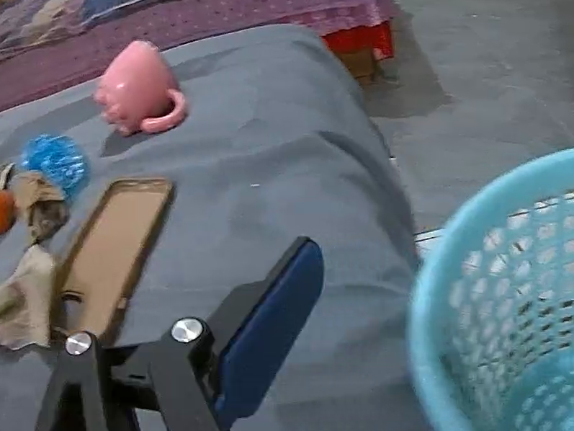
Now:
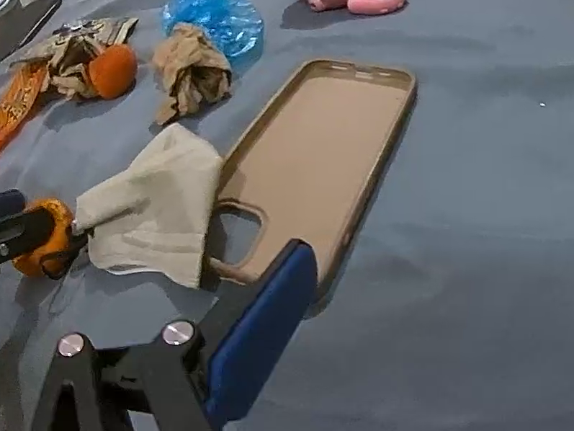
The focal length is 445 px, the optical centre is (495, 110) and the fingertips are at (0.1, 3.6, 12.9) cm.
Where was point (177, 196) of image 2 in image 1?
[33, 292]
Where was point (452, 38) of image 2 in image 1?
[206, 142]
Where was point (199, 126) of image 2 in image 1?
[50, 243]
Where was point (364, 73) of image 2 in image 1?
[144, 185]
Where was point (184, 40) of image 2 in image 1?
[28, 184]
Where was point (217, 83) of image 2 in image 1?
[58, 210]
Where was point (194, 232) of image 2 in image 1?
[43, 313]
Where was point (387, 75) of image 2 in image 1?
[156, 184]
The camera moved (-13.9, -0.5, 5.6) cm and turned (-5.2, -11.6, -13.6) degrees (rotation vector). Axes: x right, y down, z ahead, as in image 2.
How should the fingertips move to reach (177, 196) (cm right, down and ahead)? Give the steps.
In image 1: (33, 292)
Lens distortion: too large to triangulate
Depth by eye ≈ 14.5 cm
Right of the camera ≈ -13.0 cm
Down from the camera ≈ 3.5 cm
From the fingertips = (right, down, depth) - fingertips = (-13.0, 3.5, 14.5) - (0.1, 3.6, 12.9) = (-13.1, -0.1, 1.6) cm
If I closed now, would that point be between the fingertips? no
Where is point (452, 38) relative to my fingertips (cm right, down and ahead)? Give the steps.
In image 1: (206, 142)
Lens distortion: too large to triangulate
Depth by eye ≈ 29.1 cm
Right of the camera = (x - centre x) * depth / focal length = (452 - 495) * 29.1 / 445 = -2.8 cm
Down from the camera = (y - centre y) * depth / focal length = (38 - 110) * 29.1 / 445 = -4.7 cm
From the fingertips = (right, down, depth) - fingertips = (-2.8, -4.7, 29.1) - (0.1, 3.6, 12.9) = (-2.9, -8.3, 16.2) cm
If I closed now, would that point be between the fingertips? no
